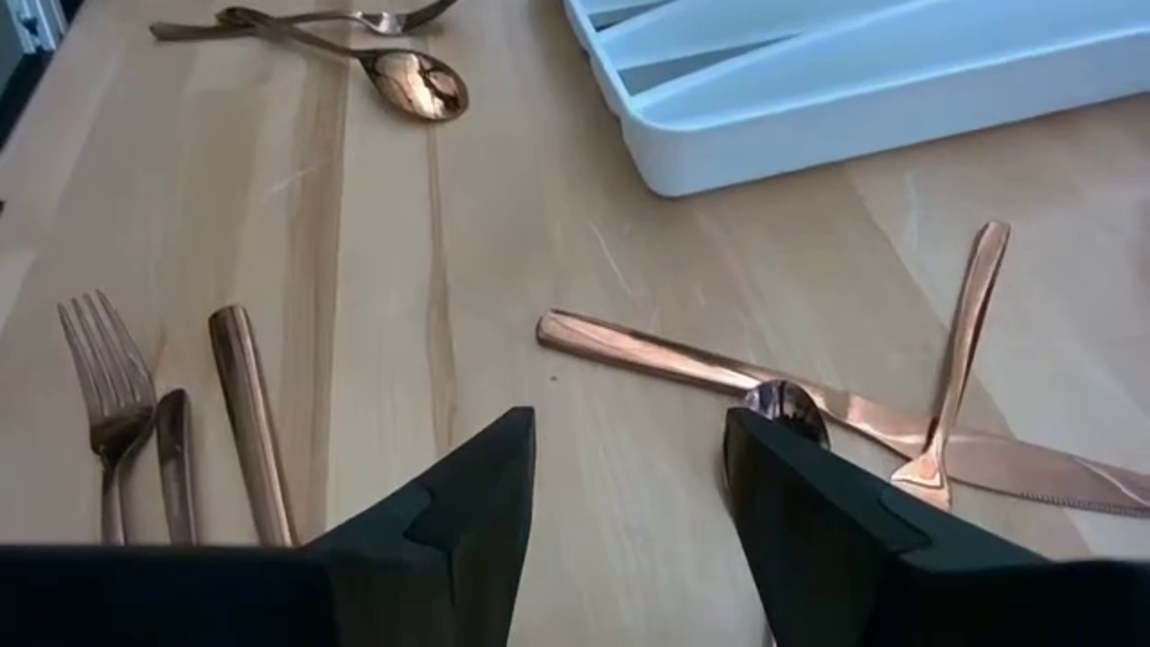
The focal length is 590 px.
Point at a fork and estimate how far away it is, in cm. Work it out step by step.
Pixel: (117, 387)
Opposite edges: (88, 421), (153, 409)
Size in the image = sqrt((153 - 88)^2 + (421 - 409)^2) = 66 px
Real size ≈ 2.4 cm
Depth = focal length * real size / size in the image = 590 * 2.4 / 66 = 21.5 cm
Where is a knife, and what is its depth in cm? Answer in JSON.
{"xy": [1003, 466], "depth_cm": 19.1}
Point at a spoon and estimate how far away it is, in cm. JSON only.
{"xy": [417, 81], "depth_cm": 31.3}
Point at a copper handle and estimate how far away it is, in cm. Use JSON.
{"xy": [229, 324], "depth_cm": 23.7}
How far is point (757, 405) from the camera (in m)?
0.190
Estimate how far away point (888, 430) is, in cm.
19.9
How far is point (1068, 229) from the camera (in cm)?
24.5
